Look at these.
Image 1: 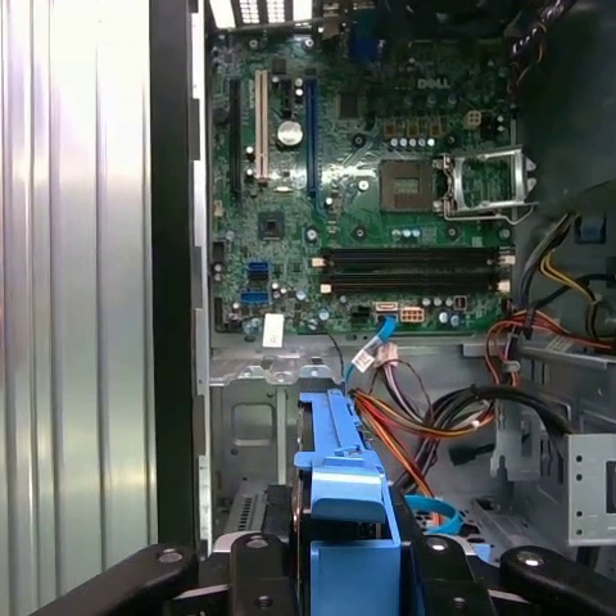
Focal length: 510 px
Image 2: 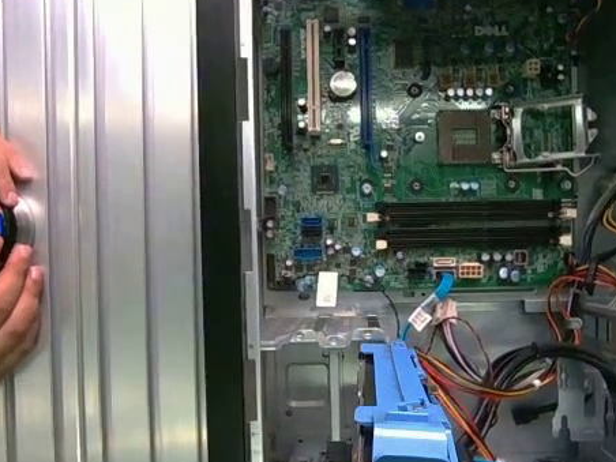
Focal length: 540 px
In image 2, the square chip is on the right.
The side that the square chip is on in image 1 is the right.
